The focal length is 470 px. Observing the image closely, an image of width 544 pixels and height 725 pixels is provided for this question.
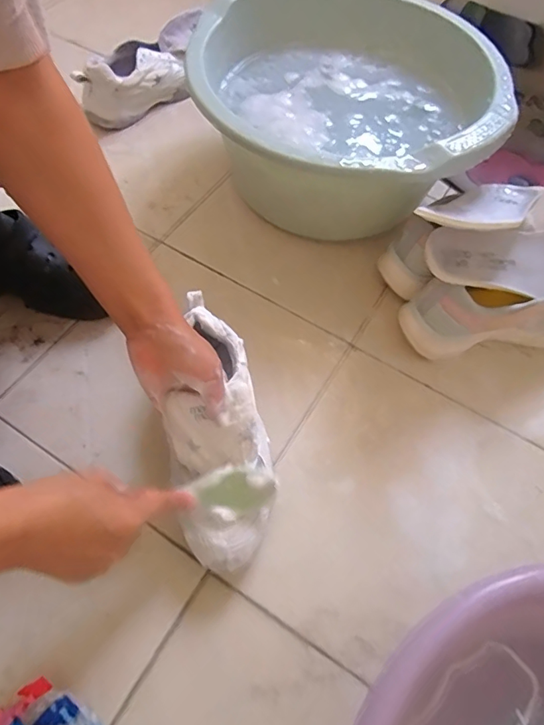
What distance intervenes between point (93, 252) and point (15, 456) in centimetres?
26.1

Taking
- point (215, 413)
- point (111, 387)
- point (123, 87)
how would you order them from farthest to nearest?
point (123, 87)
point (111, 387)
point (215, 413)

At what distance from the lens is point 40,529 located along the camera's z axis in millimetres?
311

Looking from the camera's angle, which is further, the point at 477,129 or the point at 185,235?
the point at 185,235

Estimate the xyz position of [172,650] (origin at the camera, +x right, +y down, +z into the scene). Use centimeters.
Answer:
(-8.8, 25.6, 42.9)

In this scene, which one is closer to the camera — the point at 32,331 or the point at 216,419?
the point at 216,419

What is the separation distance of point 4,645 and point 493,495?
1.604 ft

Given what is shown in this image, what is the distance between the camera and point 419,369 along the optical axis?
1.886 feet

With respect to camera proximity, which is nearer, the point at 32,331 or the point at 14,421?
the point at 14,421

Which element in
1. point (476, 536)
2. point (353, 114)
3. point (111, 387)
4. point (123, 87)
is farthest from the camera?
point (123, 87)

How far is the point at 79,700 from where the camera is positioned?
403mm

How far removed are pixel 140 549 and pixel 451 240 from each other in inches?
17.53

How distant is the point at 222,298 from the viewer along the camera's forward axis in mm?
608

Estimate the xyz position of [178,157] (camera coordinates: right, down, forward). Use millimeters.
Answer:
(-152, -335, 758)

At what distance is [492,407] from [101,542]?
0.443m

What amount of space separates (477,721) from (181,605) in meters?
0.251

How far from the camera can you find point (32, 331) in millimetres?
573

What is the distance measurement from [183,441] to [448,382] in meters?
0.324

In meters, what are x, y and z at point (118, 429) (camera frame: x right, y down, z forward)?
(-0.170, 0.073, 0.522)

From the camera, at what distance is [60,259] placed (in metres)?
0.542

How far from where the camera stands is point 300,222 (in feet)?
2.029

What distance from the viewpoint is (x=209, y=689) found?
16.52 inches

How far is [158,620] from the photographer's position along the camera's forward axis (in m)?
0.439
